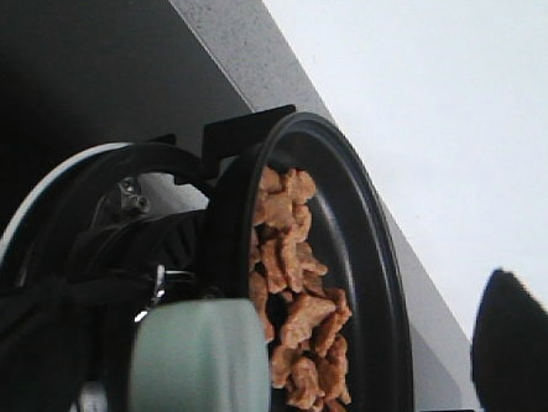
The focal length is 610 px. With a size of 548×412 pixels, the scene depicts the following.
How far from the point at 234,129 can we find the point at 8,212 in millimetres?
112

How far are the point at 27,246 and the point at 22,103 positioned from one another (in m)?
0.056

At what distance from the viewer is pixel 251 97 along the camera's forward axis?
395mm

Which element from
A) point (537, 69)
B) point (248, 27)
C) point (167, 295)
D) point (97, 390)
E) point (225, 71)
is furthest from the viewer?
point (537, 69)

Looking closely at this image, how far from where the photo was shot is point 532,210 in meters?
0.599

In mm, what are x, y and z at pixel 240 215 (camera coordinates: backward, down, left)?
(-178, 3, 10)

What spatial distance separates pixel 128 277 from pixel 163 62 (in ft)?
0.563

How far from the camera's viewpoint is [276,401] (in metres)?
0.217

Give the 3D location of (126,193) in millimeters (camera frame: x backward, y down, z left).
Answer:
(-248, -5, 59)

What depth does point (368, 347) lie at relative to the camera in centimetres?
29.7

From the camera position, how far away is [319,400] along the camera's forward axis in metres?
0.233

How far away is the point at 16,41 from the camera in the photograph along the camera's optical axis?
227mm

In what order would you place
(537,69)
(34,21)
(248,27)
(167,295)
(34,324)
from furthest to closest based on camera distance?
1. (537,69)
2. (248,27)
3. (34,21)
4. (167,295)
5. (34,324)

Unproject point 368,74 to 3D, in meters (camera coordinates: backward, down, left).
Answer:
(-0.476, -0.104, -0.074)

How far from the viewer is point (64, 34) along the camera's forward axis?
25.0 centimetres

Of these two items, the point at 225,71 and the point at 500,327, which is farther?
the point at 225,71

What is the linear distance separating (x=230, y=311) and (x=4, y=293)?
0.354ft

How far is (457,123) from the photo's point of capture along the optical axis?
0.508 metres

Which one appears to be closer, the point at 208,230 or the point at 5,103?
the point at 208,230

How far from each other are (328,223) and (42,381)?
218 mm

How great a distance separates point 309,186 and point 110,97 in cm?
9.6

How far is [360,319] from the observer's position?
0.986ft

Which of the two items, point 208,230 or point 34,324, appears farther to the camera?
point 208,230
